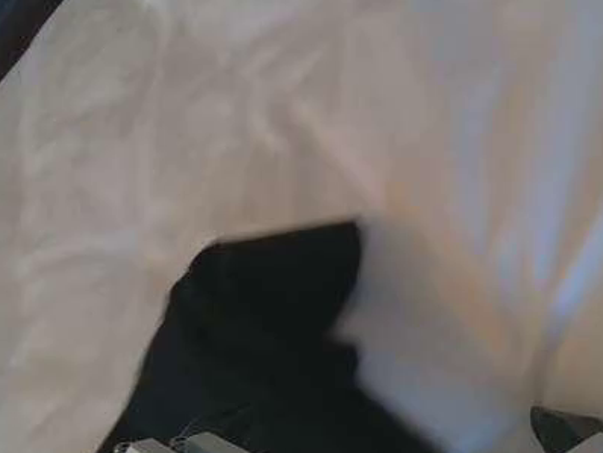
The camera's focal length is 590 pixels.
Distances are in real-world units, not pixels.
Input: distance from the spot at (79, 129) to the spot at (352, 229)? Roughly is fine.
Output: ~51 centimeters
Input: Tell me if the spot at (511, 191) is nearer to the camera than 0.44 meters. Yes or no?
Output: Yes.
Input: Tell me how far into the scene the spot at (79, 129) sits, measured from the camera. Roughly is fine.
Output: Somewhere near 68 centimeters.
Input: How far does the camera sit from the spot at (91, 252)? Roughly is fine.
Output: Approximately 50 centimeters.
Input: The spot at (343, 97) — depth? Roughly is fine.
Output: The depth is 32 centimeters.
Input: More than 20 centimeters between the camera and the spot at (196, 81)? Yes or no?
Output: Yes.
